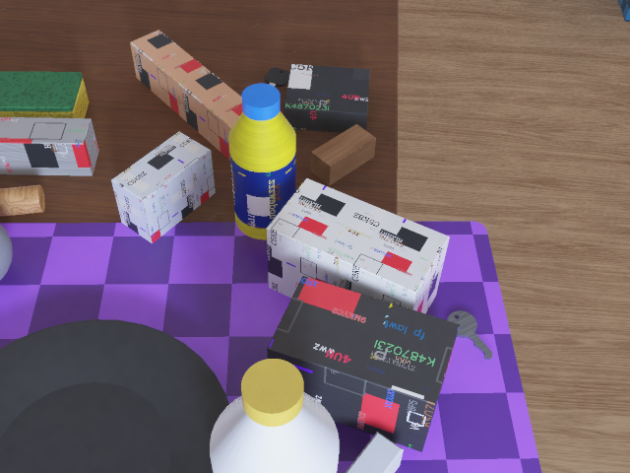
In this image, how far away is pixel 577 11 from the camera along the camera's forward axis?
2.41 m

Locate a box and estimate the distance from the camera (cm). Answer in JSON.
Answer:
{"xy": [353, 248], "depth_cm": 59.2}

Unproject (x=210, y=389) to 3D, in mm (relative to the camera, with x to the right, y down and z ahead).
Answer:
(-78, 113, 577)

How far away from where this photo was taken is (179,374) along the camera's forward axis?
58.9 centimetres

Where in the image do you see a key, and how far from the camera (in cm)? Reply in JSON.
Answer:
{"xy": [277, 77], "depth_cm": 84.8}

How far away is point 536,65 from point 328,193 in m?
1.77

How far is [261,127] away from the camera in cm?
61.4

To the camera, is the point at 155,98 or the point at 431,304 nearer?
the point at 431,304

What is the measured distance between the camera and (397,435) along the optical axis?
562mm

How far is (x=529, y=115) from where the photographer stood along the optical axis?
81.97 inches

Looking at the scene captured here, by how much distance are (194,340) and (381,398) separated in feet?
0.57

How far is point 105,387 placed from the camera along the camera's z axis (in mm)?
592

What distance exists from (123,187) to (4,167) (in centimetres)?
15.5

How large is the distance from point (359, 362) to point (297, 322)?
2.10 inches

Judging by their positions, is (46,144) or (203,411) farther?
(46,144)

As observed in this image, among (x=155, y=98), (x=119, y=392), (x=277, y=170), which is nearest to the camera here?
(x=119, y=392)

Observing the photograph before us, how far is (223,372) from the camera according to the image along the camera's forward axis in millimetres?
608

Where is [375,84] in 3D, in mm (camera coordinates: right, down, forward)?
(66, -166, 849)

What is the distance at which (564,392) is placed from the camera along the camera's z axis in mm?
1535
